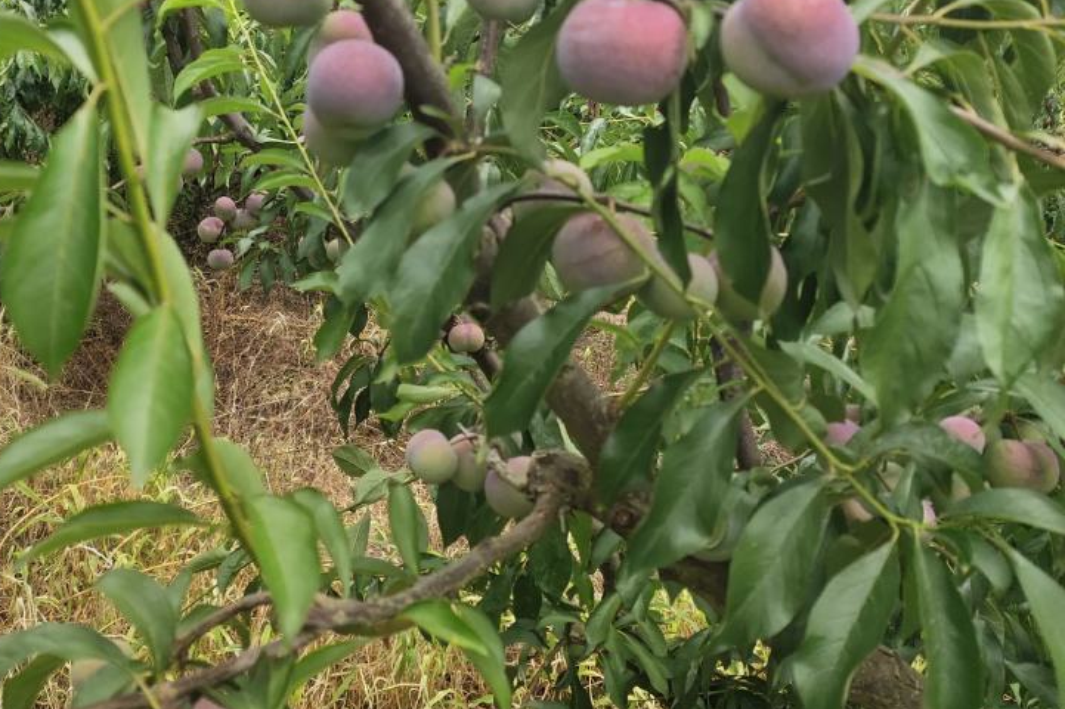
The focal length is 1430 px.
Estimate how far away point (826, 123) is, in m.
0.527
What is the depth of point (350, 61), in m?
0.579
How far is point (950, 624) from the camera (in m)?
0.610
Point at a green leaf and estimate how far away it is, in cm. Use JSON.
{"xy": [58, 244], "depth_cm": 44.0}
